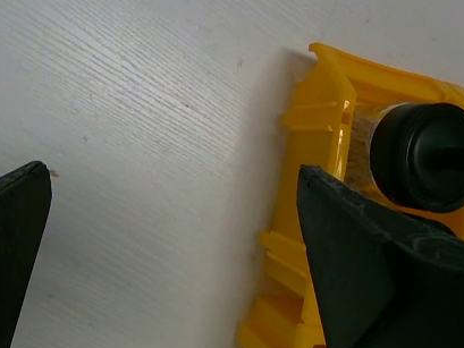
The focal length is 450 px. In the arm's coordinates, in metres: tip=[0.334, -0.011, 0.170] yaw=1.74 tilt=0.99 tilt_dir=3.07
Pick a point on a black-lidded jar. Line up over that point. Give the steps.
Black-lidded jar: pixel (423, 158)
Spot straight below the gripper: (101, 160)
Error right in the image ≈ 0.156 m
Error up in the image ≈ 0.004 m
Image right, in the arm's axes = (cos(yaw), sin(yaw)) = (cos(1.74), sin(1.74)) = (-0.168, 0.986)
Image up, in the arm's axes = (-sin(yaw), cos(yaw)) = (-0.986, -0.168)
Move = error right × image right + error up × image up = 0.156 × (-0.168, 0.986) + 0.004 × (-0.986, -0.168) = (-0.030, 0.153) m
Goal = tip + move = (0.334, -0.011) + (-0.030, 0.153) = (0.304, 0.142) m
Distance to move = √((-0.030)² + 0.153²) = 0.156 m
Lined up before the move (within 0.02 m)? 0.156 ≥ 0.02, so no
